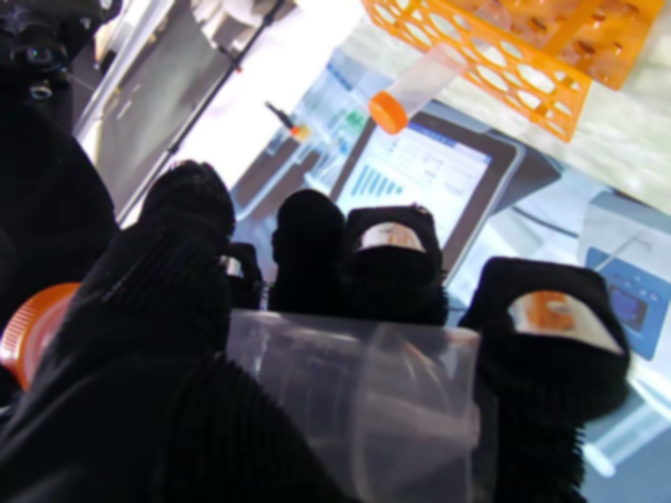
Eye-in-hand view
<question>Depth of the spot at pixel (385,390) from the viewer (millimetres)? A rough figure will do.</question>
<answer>79</answer>
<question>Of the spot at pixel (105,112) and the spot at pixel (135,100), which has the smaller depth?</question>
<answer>spot at pixel (135,100)</answer>
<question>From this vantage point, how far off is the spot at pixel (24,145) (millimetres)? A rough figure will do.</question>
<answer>156</answer>
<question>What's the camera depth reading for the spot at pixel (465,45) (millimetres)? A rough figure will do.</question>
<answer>268</answer>
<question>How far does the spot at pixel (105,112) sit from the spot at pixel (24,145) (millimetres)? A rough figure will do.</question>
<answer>2693</answer>
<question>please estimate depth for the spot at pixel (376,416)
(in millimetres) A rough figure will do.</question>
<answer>78</answer>
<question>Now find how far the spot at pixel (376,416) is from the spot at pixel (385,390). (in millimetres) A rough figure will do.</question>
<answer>5</answer>
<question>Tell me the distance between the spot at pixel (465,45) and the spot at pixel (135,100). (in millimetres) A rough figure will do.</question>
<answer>2197</answer>
